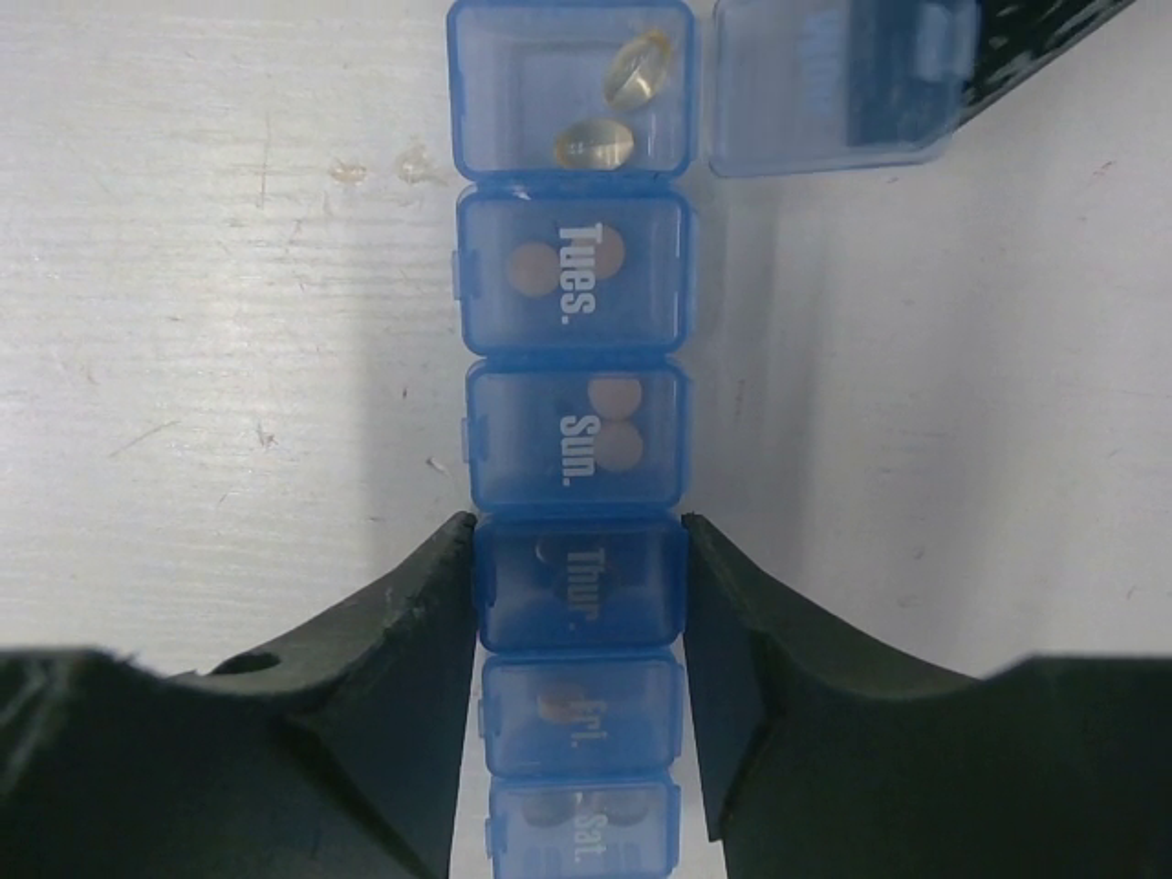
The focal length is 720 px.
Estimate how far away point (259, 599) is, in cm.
15.4
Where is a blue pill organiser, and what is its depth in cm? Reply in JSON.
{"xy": [572, 442], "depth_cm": 12.4}
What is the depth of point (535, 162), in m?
0.114
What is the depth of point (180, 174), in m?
0.131
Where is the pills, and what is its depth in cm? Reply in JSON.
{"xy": [599, 140], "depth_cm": 11.3}
